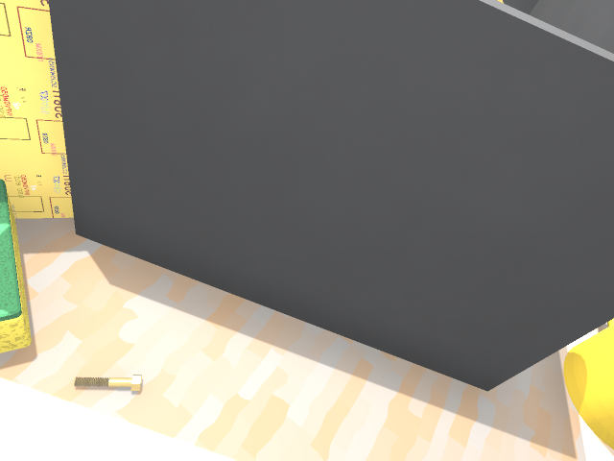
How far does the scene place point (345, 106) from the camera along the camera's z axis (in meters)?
0.187

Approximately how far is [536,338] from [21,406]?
0.923ft

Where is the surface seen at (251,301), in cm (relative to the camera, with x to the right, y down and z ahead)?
(-3.7, 4.7, 30.8)

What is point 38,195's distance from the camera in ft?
0.923

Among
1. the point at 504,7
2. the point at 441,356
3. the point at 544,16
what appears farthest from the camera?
the point at 544,16

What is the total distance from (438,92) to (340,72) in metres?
0.038

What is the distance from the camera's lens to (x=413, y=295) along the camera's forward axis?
26.4cm

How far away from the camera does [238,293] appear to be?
1.001 ft

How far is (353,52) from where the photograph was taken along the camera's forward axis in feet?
0.558

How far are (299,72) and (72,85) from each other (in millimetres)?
110

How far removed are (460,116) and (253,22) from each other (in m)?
0.087

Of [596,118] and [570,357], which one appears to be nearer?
[596,118]

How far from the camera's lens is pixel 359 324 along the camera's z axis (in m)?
0.299

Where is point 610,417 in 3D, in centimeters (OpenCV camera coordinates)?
(20.9, 12.8, 31.6)

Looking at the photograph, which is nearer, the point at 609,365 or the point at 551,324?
the point at 551,324

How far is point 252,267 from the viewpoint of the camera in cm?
28.1

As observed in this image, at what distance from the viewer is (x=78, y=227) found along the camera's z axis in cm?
29.2
